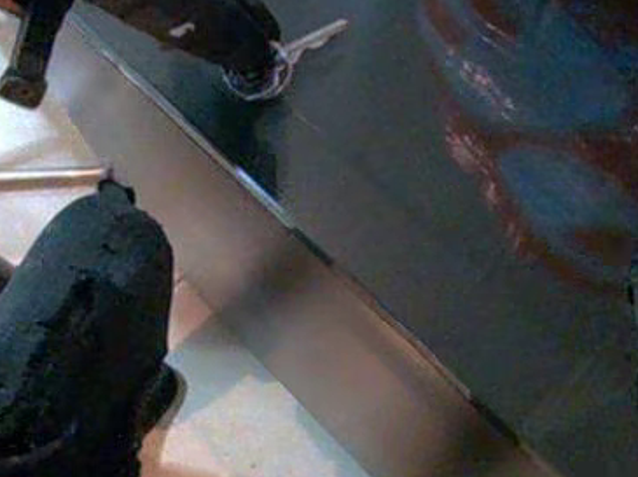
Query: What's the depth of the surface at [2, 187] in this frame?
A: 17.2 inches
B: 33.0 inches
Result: B
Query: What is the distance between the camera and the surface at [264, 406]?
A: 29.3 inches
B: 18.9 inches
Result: A
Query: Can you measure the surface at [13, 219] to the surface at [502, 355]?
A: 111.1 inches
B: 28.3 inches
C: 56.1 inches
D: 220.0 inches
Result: B
